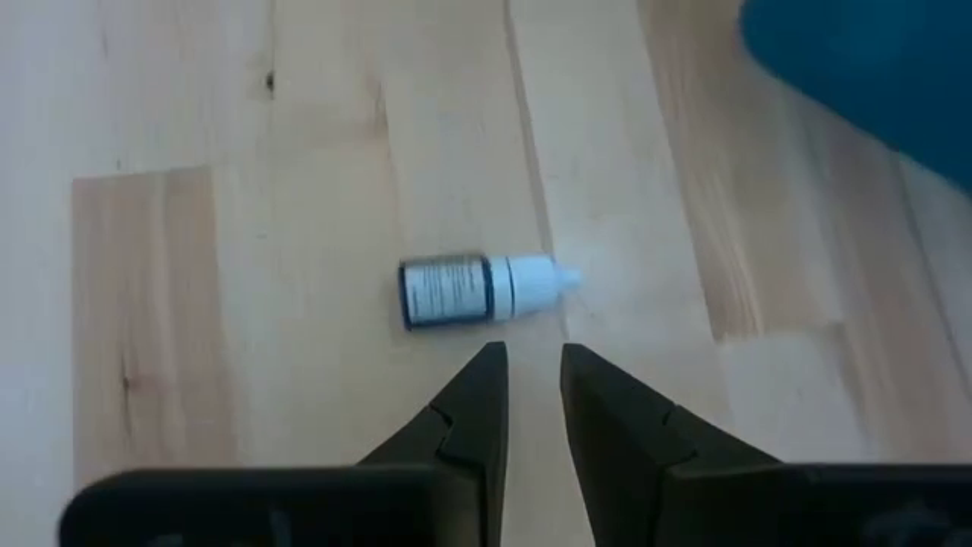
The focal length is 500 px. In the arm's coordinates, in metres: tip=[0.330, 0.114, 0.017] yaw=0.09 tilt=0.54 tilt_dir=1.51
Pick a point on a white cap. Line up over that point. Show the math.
White cap: at (532, 281)
Spot straight below the gripper: (514, 362)
Error right in the image ≈ 0.004 m
Error up in the image ≈ 0.023 m
Image right, in the arm's axes = (cos(yaw), sin(yaw)) = (cos(0.09), sin(0.09)) = (0.996, 0.090)
Image up, in the arm's axes = (-sin(yaw), cos(yaw)) = (-0.090, 0.996)
Move = error right × image right + error up × image up = 0.004 × (0.996, 0.090) + 0.023 × (-0.090, 0.996) = (0.002, 0.023) m
Target = tip + move = (0.330, 0.114) + (0.002, 0.023) = (0.332, 0.137) m
Distance to move = √(0.002² + 0.023²) = 0.023 m
Lined up already (within 0.02 m)? 0.023 ≥ 0.02, so no
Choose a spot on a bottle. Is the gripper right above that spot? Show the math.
Bottle: at (460, 289)
Spot straight below the gripper: (514, 362)
Error right in the image ≈ -0.015 m
Error up in the image ≈ 0.019 m
Image right, in the arm's axes = (cos(yaw), sin(yaw)) = (cos(0.09), sin(0.09)) = (0.996, 0.090)
Image up, in the arm's axes = (-sin(yaw), cos(yaw)) = (-0.090, 0.996)
Move = error right × image right + error up × image up = -0.015 × (0.996, 0.090) + 0.019 × (-0.090, 0.996) = (-0.017, 0.018) m
Target = tip + move = (0.330, 0.114) + (-0.017, 0.018) = (0.313, 0.132) m
Distance to move = √((-0.017)² + 0.018²) = 0.025 m
Lined up (within 0.02 m)? 0.025 ≥ 0.02, so no
